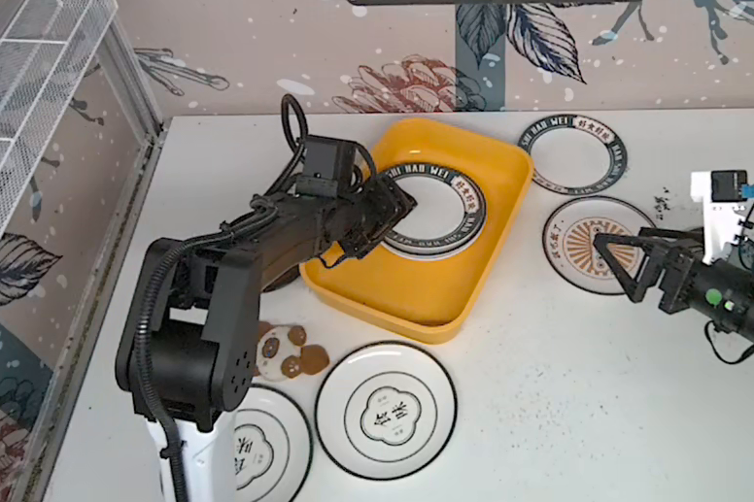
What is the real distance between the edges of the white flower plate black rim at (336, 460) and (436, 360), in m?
0.17
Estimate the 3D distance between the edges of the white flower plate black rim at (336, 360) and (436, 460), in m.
0.18
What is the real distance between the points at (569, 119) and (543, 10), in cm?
19.5
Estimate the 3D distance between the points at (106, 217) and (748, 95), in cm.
110.9
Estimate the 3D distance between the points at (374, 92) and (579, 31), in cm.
36.3
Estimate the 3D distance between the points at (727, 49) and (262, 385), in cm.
89.1
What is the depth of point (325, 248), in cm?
78.4
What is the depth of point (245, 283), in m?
0.56
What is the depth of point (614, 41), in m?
1.16
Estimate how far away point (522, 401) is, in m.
0.91
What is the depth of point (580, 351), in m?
0.95
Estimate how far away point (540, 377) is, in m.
0.92
